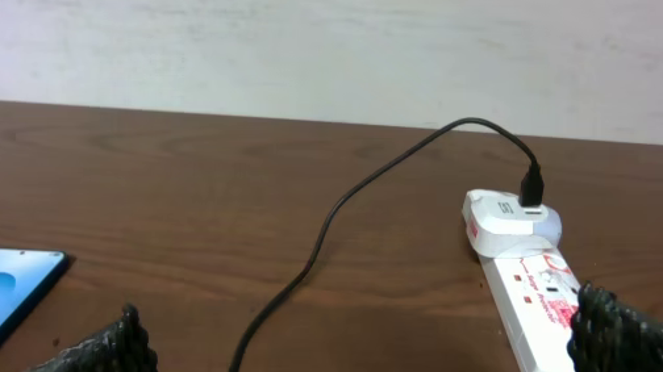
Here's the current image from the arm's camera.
Along the approach direction, how far is the socket at pixel (359, 368) past the fingertips, in cm?

13.1cm

Along the line the hand is pointing, how far ahead of the fingertips does the white adapter at pixel (515, 214) lie, in cm?

22.4cm

sideways + vertical offset from gripper axis to the socket at pixel (359, 368)
(Unit: cm)

right 0.6cm / down 15.0cm

Compared with the jaws, is the white adapter at pixel (515, 214) on the left or the right?

right

